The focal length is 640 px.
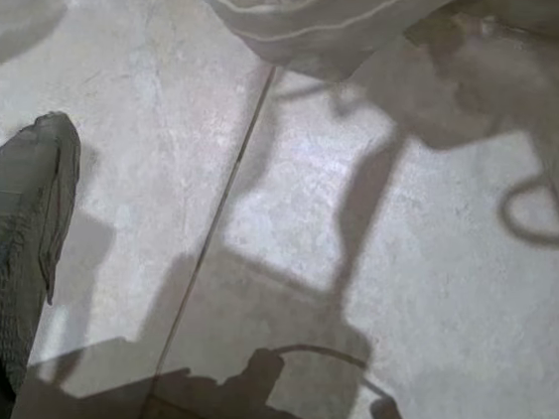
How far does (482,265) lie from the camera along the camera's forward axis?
1.629 ft

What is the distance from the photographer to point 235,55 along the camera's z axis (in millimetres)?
484

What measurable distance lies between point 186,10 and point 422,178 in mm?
222

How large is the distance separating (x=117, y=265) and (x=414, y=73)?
0.935 feet

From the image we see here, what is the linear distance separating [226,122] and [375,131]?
0.378 ft

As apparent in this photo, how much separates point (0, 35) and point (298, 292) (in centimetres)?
31.9

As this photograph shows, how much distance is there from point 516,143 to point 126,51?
306 millimetres

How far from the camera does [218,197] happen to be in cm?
51.1

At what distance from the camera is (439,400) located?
1.723ft

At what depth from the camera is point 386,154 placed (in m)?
0.487

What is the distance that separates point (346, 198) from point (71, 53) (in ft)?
0.809

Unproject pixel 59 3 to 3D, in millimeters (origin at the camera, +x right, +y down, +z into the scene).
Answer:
(-177, -164, 491)

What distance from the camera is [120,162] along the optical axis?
51.5 centimetres

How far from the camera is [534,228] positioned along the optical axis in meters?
0.486

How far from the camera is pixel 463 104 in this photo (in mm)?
472

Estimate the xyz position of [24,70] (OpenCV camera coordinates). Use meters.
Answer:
(-0.210, -0.113, 0.508)

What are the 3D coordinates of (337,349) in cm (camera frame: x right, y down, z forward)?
(4.4, 11.2, 52.7)

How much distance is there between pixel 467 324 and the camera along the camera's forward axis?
50.8 centimetres
